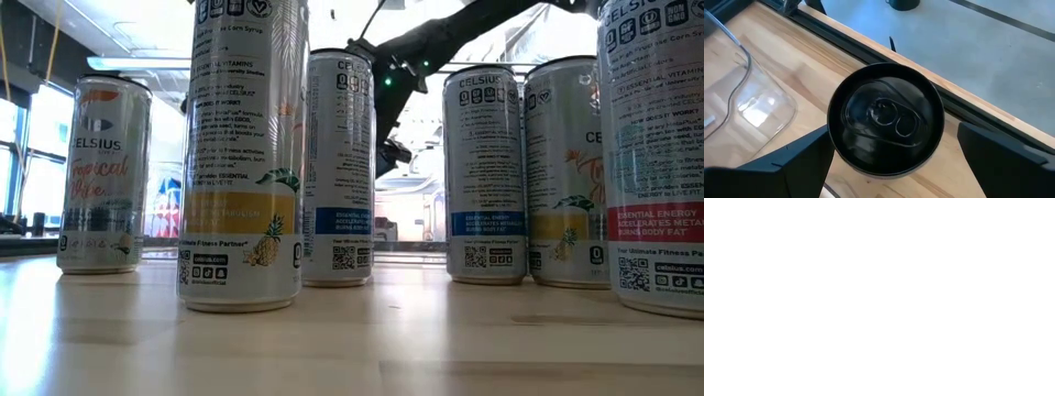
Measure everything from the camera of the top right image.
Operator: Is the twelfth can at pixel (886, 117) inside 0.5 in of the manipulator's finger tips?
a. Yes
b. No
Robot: b
